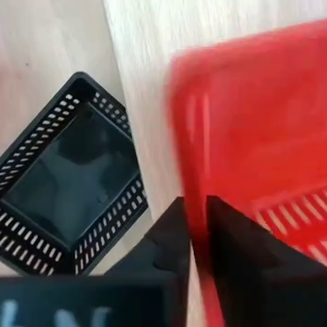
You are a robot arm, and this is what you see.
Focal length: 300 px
After a 18 cm push forward along its pointing axis, is the end effector still shy of the red basket at [317, 134]? Return a boolean. False
wrist cam: the red basket at [317, 134] above or below the jaws' center line, how far
Answer in cm. Use a full sentence. The up/down move of the end effector in its own frame that lines it up with the red basket at [317, 134] is 1.0 cm up.
hmm, the red basket at [317, 134]... left of my hand or right? Use a full sentence. Relative to my fingers, the red basket at [317, 134] is on my right.
